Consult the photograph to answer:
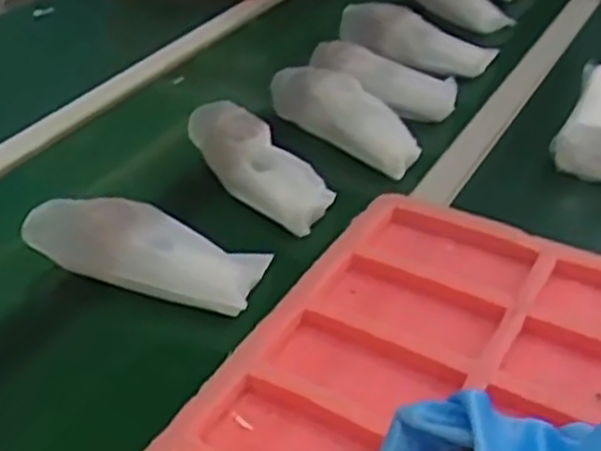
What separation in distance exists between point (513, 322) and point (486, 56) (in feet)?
1.750

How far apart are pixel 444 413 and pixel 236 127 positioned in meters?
0.448

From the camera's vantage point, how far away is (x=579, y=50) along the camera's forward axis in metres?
1.041

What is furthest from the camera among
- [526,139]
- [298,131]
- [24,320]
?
[298,131]

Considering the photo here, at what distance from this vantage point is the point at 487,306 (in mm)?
647

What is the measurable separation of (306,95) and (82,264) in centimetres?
33.5

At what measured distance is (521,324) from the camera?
2.046 ft

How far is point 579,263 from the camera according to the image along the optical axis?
2.205 ft

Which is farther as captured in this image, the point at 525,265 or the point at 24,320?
the point at 24,320

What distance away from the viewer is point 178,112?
1.306 metres

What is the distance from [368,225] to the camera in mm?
733

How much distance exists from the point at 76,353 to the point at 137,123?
0.617 meters

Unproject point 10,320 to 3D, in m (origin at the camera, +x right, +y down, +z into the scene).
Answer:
(-0.280, 0.092, 0.774)

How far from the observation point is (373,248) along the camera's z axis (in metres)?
0.708

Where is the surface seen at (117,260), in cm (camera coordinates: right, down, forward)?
(-15.8, 3.0, 69.1)

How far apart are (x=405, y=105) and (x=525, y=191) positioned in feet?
0.583

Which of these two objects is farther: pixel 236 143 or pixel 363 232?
pixel 236 143

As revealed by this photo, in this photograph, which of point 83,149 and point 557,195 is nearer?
point 557,195

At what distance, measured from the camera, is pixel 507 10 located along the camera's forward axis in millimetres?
1232

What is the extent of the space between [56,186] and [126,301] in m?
0.726

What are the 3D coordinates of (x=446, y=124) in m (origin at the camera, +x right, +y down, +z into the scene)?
(0.170, -0.118, 0.936)

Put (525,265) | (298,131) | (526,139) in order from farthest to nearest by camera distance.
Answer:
(298,131) → (526,139) → (525,265)

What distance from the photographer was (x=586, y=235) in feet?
2.866
